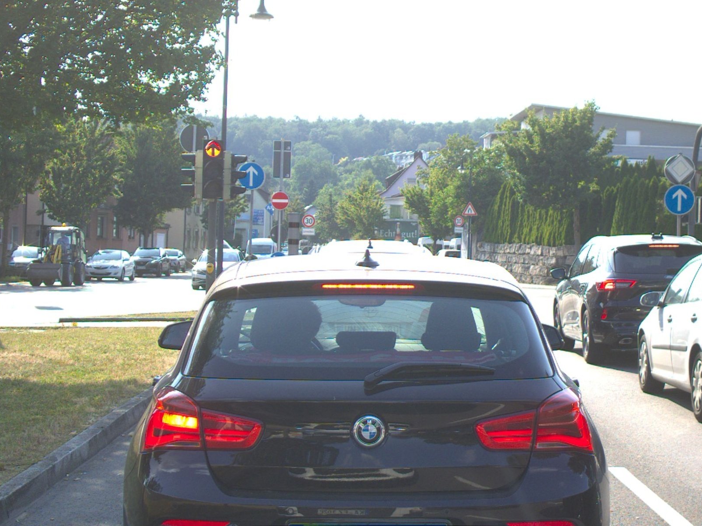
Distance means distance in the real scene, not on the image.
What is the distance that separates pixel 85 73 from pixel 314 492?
49.4 ft

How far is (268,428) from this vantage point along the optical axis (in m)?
4.92

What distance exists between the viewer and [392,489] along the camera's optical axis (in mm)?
4833

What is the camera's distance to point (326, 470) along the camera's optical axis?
490 cm

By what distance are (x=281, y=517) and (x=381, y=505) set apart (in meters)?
0.33

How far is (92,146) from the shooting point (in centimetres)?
7617

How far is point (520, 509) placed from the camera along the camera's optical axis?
15.8ft

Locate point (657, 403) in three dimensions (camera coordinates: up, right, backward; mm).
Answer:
(-1345, 2933, -14382)

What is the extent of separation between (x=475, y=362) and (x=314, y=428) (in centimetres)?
74

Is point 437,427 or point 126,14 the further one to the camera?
point 126,14

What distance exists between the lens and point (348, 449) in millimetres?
4862

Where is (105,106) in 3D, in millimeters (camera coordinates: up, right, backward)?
(1841, -2913, -17854)

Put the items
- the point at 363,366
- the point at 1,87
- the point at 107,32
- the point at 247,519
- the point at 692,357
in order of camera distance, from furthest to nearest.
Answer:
the point at 107,32
the point at 1,87
the point at 692,357
the point at 363,366
the point at 247,519

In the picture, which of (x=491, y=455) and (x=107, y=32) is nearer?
(x=491, y=455)

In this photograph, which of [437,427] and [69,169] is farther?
[69,169]

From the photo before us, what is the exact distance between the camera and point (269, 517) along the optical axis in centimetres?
489

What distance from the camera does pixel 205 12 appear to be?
16607 millimetres

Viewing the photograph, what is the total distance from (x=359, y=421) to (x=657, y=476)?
5371mm

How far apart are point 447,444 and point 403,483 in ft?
0.64

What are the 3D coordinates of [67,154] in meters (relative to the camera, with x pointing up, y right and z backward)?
(4.51, -11.88, -63.04)

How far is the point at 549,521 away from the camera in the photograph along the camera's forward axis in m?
4.84

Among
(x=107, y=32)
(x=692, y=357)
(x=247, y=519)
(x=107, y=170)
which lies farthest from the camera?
(x=107, y=170)

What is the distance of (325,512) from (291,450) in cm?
23
